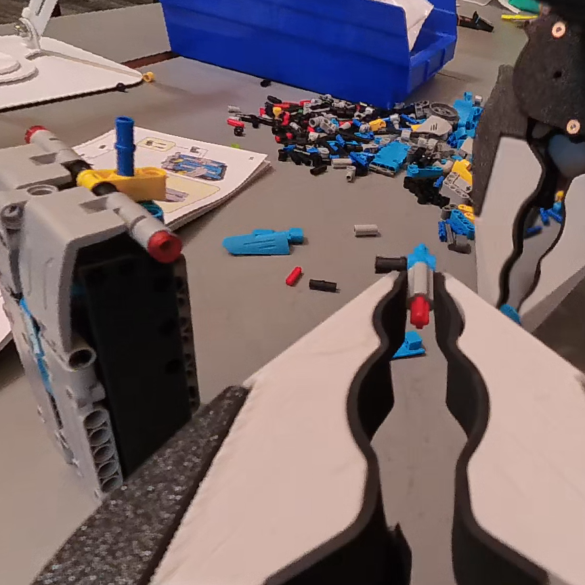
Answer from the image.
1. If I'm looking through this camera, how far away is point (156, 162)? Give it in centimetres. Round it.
45 centimetres
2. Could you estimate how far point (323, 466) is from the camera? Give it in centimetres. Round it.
8 centimetres
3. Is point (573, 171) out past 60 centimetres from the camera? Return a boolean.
False
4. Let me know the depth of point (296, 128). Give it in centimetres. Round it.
52 centimetres
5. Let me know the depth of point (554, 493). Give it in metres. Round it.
0.07 metres
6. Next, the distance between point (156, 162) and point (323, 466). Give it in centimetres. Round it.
40 centimetres
